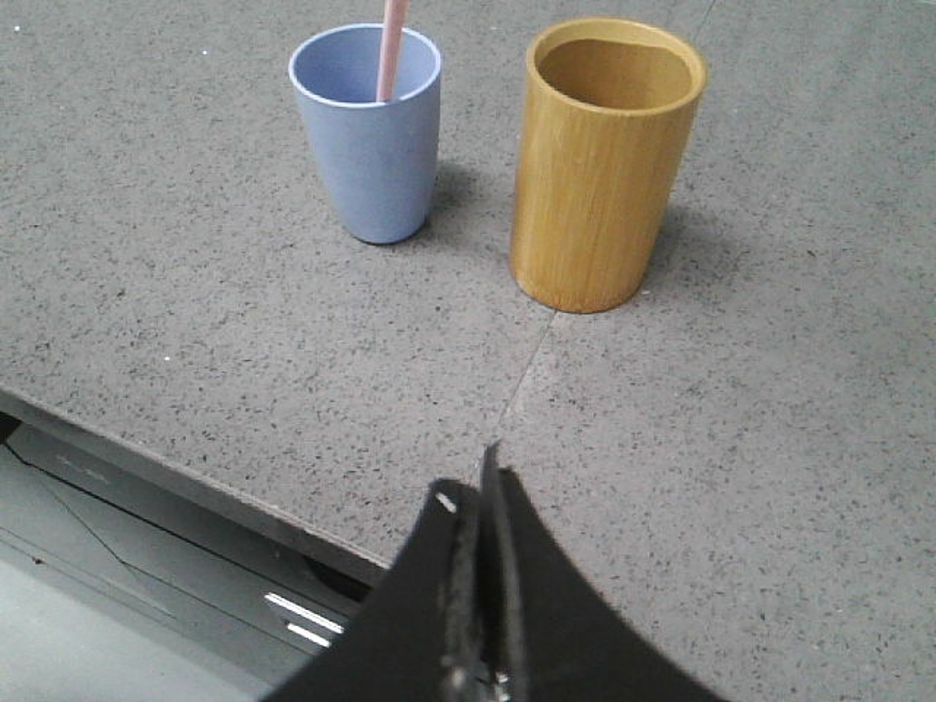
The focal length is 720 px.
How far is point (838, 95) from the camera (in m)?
0.541
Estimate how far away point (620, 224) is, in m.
0.355
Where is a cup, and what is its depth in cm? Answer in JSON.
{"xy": [367, 130], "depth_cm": 36.1}
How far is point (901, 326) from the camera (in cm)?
40.2
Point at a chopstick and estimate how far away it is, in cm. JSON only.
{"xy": [391, 46], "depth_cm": 31.1}
